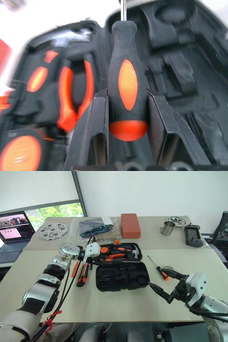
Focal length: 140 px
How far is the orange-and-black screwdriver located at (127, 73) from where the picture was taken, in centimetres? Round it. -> 8cm
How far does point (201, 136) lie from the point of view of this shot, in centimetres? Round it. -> 13cm
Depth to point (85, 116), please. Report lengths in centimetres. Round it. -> 7cm
